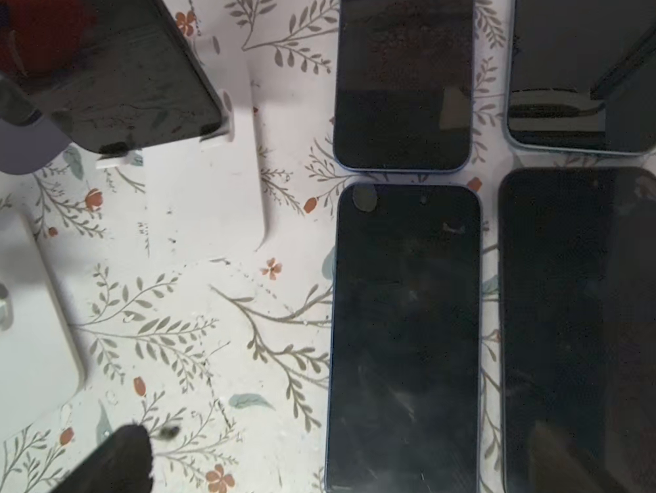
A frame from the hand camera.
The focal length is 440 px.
Is the phone at [405, 37] currently to the right of your hand? Return a boolean.
True
To steer the gripper away from the phone at [405, 37], which vertical direction in the image is correct?
down
